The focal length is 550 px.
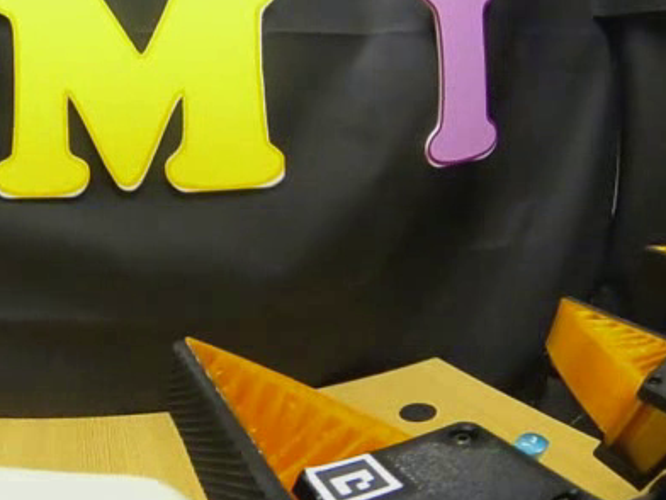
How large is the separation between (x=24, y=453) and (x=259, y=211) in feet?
1.341

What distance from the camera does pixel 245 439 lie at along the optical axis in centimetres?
10.9

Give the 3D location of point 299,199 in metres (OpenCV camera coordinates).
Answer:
(-0.041, -0.067, 0.648)

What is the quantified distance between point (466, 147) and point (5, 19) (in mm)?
650

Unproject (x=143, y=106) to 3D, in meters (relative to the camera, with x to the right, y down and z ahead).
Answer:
(-0.196, -0.172, 0.522)

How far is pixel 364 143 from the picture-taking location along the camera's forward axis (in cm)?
68.2

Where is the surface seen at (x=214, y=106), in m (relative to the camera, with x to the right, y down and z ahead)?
(-0.127, -0.178, 0.564)

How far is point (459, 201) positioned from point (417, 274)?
0.432 ft

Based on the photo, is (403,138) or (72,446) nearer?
(72,446)

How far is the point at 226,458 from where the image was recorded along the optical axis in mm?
109

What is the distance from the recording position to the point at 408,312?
2.654 feet

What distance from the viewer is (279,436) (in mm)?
114

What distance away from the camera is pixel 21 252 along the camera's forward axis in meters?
0.493

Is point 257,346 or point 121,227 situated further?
point 257,346

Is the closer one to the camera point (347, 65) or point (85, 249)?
point (85, 249)

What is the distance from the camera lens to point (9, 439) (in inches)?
20.36

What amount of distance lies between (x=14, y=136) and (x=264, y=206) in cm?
29.6

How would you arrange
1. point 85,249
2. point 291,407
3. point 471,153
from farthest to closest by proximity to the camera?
point 471,153 → point 85,249 → point 291,407

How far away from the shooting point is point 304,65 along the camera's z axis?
0.614 meters

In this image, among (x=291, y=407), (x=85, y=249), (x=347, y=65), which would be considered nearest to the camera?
(x=291, y=407)

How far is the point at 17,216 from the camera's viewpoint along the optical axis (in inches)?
18.97

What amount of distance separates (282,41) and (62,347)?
0.474 metres

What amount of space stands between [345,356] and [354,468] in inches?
27.06
